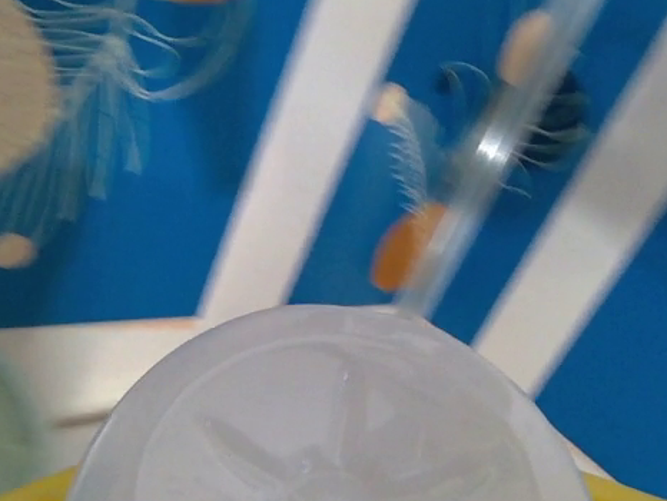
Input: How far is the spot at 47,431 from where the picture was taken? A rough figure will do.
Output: Estimated at 0.60 m.
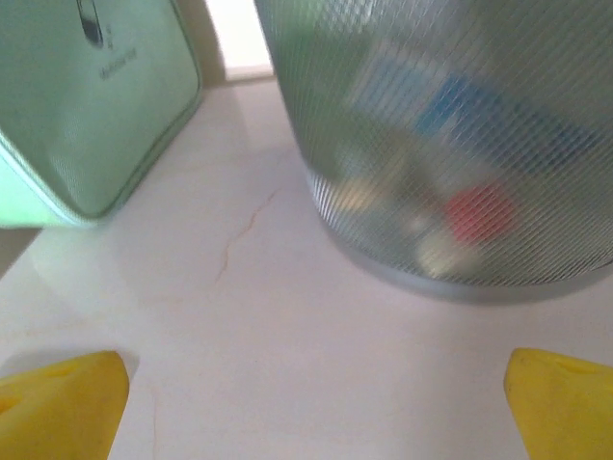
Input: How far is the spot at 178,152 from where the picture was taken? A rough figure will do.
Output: Estimated at 0.38 m.
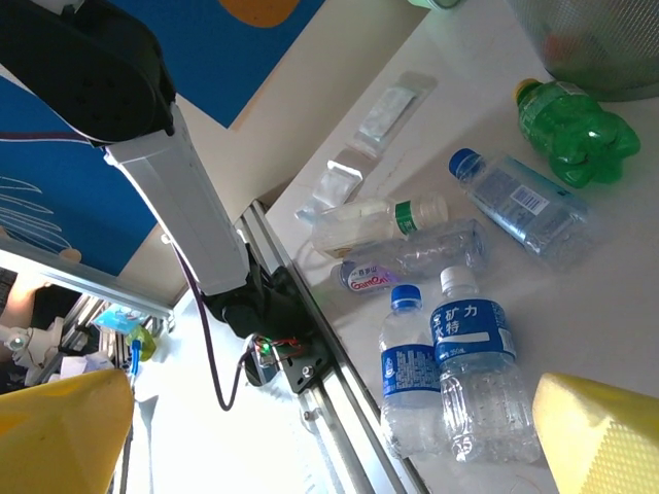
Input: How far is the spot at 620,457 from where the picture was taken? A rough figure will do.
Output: Estimated at 0.07 m.
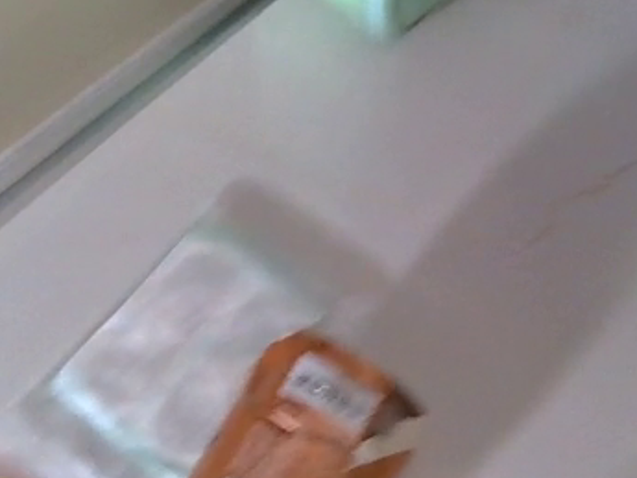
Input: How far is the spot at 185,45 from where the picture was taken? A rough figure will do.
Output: Estimated at 0.38 m.
